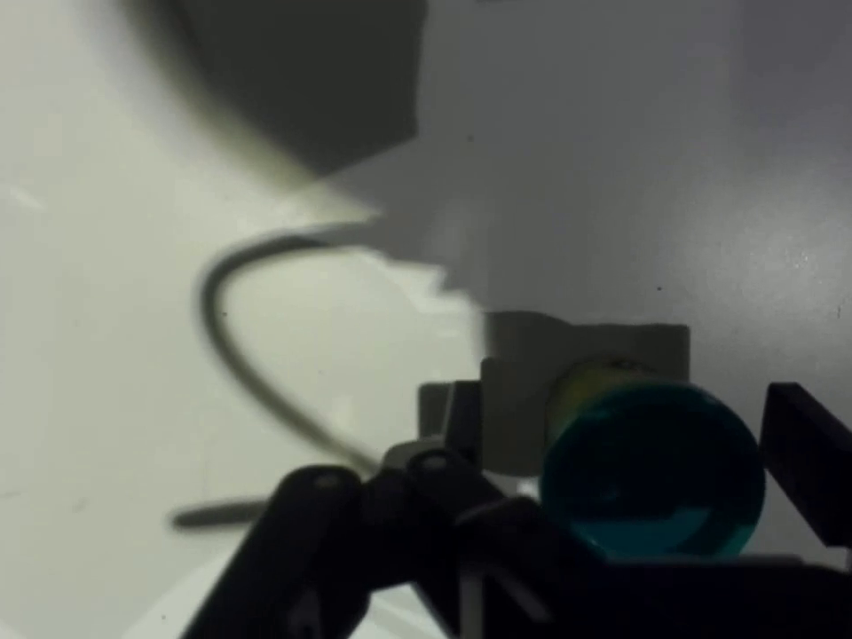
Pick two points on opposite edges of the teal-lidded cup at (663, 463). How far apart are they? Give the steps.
True size ≈ 5.1 cm
Endpoints: (545, 453), (763, 473)
Apparent size = sqrt((763 - 545)^2 + (473 - 453)^2) = 219 px
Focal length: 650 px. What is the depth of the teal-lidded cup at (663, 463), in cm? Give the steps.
Depth = focal length * true size / apparent size = 650 * 5.1 / 219 = 15.1 cm
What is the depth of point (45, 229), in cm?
18.3
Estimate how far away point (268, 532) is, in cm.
9.9
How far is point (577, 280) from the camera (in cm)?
19.1
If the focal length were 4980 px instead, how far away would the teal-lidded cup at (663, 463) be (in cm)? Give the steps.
Depth = focal length * true size / apparent size = 4980 * 5.1 / 219 = 116.0 cm
